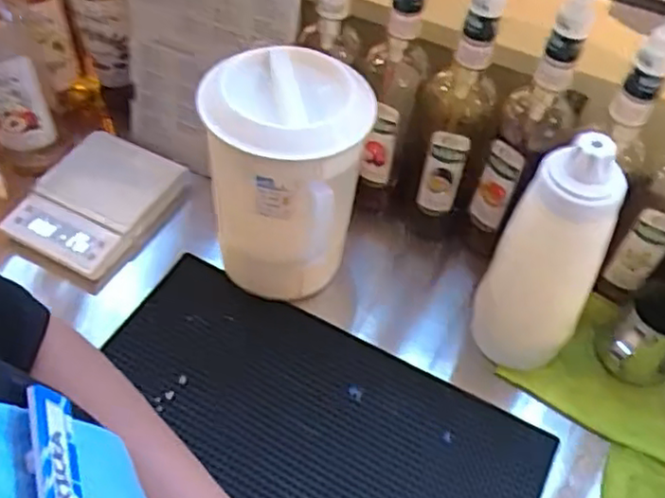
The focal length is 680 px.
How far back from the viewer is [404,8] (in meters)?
0.638

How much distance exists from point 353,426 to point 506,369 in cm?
17.0

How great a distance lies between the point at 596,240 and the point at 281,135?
27.5 cm

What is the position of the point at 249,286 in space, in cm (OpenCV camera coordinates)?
(-8.9, 4.0, 72.9)

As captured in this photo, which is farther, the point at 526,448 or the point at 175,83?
the point at 175,83

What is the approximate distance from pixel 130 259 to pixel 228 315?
0.418ft

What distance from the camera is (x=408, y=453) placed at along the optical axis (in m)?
0.658

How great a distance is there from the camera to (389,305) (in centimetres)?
85.3

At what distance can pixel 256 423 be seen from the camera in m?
0.673

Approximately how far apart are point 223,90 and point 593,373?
474 mm

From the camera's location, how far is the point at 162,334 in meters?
0.708

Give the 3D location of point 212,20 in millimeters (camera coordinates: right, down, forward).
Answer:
(-123, -235, 695)

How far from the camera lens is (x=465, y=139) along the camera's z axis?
2.256ft

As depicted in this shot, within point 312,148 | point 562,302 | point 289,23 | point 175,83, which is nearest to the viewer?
point 312,148

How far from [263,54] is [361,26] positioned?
0.201 m

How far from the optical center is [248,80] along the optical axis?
591 mm

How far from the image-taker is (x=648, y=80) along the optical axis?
566mm

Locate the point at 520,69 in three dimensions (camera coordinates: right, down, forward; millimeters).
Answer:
(200, -190, 719)

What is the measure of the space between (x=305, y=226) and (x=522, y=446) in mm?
294

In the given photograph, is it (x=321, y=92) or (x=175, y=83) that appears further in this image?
(x=175, y=83)

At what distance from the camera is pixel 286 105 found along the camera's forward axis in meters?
0.583

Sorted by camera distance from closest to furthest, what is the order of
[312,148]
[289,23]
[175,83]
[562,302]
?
[312,148]
[562,302]
[289,23]
[175,83]

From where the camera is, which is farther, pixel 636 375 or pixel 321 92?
pixel 636 375
